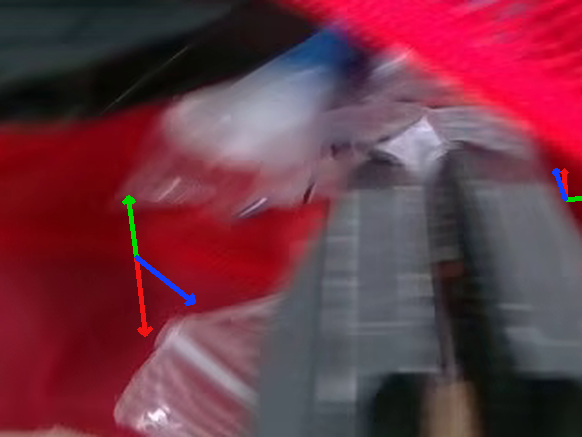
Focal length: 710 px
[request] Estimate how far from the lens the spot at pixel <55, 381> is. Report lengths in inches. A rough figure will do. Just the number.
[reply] 6
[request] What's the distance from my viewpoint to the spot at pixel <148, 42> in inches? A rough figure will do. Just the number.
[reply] 4
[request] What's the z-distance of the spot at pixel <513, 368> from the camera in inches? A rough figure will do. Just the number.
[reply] 2
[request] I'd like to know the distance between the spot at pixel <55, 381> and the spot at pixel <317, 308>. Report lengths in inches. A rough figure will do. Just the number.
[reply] 4
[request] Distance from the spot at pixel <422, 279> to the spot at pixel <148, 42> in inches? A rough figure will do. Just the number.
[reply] 2
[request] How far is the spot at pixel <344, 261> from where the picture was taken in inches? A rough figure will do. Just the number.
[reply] 3
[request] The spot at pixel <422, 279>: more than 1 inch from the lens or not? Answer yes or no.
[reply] yes
